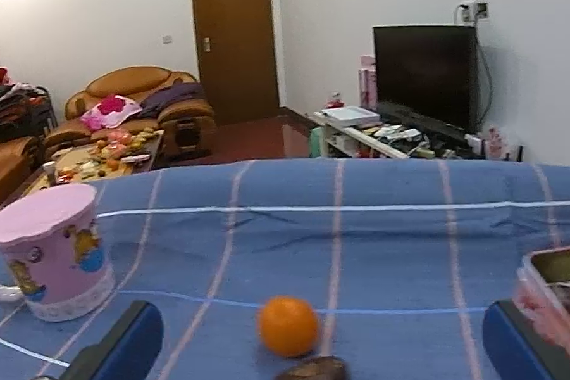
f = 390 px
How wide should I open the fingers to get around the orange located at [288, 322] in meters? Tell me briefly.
roughly 0.035 m

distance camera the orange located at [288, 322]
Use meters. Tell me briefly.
0.216 m, roughly.

